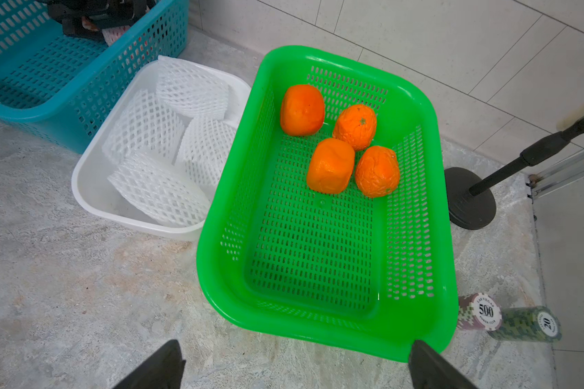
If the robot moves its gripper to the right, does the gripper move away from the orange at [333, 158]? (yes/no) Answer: no
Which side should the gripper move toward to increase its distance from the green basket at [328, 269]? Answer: left
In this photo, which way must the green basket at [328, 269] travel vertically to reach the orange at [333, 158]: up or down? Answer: up
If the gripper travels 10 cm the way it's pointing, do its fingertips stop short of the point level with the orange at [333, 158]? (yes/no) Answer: yes
